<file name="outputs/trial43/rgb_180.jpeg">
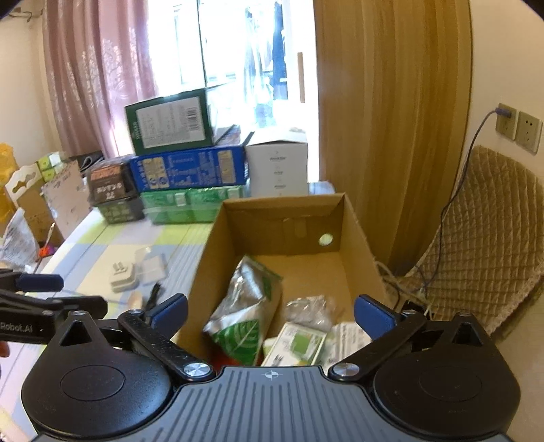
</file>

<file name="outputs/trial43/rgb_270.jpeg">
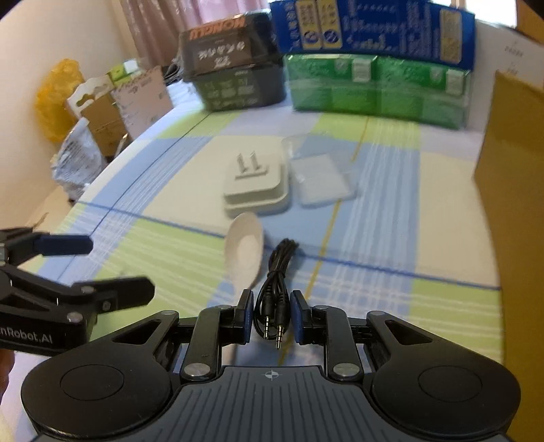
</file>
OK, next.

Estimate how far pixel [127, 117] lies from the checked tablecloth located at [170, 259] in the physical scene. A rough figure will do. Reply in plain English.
Just about 38 in.
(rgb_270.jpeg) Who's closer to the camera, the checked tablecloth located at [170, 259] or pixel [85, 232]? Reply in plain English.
Pretty sure it's the checked tablecloth located at [170, 259].
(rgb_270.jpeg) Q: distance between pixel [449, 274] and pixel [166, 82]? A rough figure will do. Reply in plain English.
It's about 55 in.
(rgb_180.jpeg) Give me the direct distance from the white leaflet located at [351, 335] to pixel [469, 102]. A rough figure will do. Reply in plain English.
It's about 30 in.
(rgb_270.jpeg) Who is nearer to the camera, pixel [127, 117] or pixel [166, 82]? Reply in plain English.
Going with pixel [127, 117].
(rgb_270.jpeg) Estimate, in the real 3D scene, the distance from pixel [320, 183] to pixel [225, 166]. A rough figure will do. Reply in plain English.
approx 5 in
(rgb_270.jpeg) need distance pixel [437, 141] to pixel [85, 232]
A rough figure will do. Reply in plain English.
roughly 19 in
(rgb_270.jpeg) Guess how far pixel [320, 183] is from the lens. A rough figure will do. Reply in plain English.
The camera is 9 in from pixel [320, 183].
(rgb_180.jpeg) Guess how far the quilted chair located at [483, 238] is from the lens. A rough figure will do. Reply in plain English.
19 in or so.
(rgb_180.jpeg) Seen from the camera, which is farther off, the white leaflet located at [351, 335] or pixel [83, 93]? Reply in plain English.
Pixel [83, 93] is the more distant one.
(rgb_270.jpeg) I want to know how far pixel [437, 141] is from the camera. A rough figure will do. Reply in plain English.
The camera is 10 in from pixel [437, 141].
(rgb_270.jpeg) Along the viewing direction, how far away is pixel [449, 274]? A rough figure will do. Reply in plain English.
Roughly 6 in.
